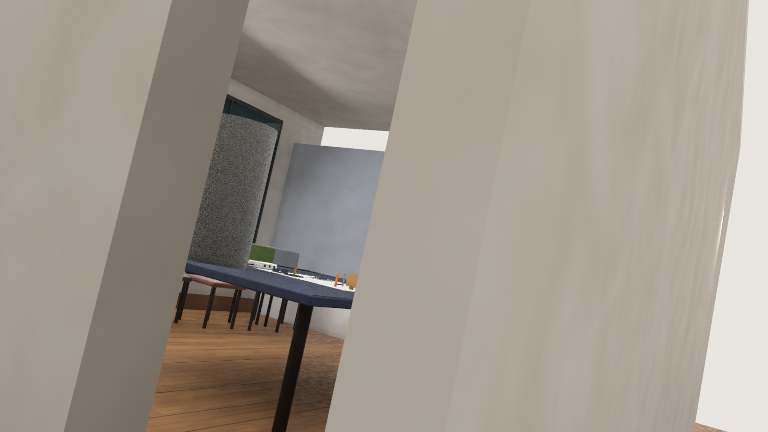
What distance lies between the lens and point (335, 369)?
196.55 inches

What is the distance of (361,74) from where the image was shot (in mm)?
5618

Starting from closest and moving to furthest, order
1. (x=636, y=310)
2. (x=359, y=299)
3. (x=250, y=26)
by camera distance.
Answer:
(x=359, y=299) < (x=636, y=310) < (x=250, y=26)

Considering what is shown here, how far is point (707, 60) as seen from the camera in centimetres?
167.9

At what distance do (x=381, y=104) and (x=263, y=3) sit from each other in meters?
2.311

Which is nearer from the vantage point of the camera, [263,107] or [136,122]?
[136,122]

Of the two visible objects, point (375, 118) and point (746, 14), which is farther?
point (375, 118)

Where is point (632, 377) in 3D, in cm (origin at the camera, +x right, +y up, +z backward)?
(52.7, -34.3, -123.8)

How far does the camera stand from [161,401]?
3123 mm

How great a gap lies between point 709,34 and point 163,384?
10.612 feet

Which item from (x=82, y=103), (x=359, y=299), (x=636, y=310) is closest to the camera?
(x=359, y=299)

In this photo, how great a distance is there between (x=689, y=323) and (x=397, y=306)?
2.622 metres

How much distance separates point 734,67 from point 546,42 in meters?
2.957

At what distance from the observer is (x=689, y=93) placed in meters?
1.412

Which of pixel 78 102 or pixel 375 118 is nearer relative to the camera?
pixel 78 102

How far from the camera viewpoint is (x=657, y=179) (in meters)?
1.150

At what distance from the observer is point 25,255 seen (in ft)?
3.288

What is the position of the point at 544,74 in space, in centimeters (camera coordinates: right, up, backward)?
(13.6, 12.0, -49.4)

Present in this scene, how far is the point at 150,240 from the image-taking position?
948 mm

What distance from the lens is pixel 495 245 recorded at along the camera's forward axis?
451 millimetres

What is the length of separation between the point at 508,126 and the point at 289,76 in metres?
6.031

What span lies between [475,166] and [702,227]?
7.984ft

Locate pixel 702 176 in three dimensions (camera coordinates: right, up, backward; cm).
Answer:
(115.3, 14.3, -211.3)
